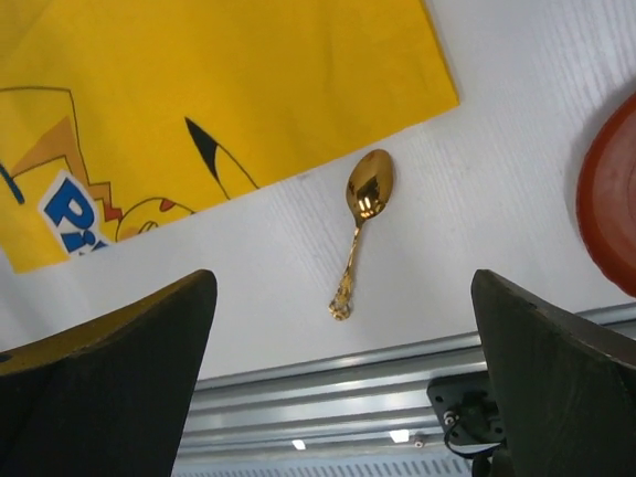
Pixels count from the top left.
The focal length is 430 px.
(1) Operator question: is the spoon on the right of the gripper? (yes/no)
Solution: yes
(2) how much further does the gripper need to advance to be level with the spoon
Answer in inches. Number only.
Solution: 6.0
